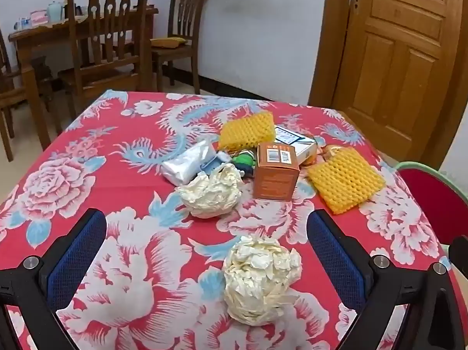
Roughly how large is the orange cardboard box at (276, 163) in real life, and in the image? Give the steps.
Real size ≈ 6.3 cm
Edges: (273, 199), (279, 143)
Apparent size = sqrt((279 - 273)^2 + (199 - 143)^2) = 56 px
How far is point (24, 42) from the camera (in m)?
0.773
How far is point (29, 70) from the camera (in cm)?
85.6
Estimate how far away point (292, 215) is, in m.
0.241
